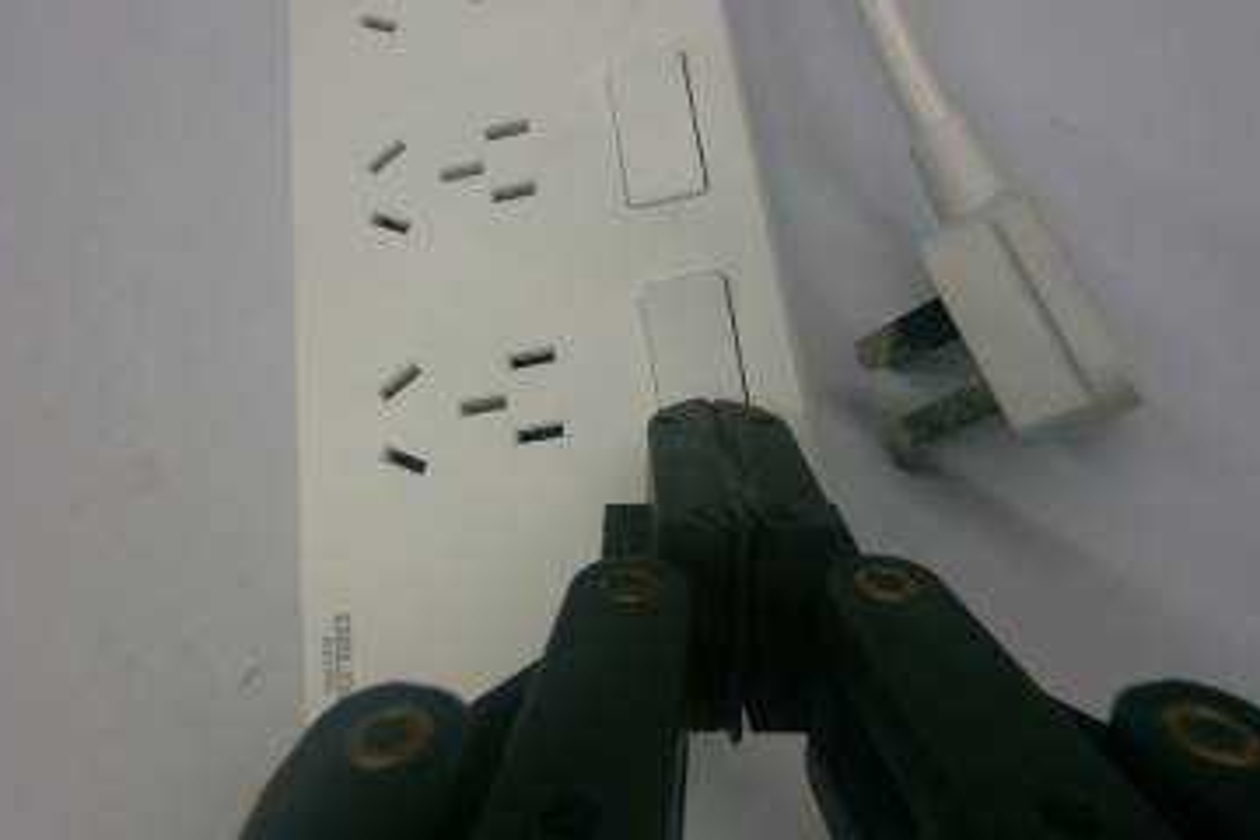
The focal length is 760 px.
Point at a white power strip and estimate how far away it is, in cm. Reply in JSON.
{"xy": [537, 271], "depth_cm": 12.9}
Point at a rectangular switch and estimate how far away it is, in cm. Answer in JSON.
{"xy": [652, 106], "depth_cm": 13.2}
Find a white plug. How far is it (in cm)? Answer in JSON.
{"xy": [1013, 306], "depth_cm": 10.2}
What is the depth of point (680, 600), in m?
0.069
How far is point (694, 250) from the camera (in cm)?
12.5
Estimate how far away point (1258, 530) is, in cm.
12.1
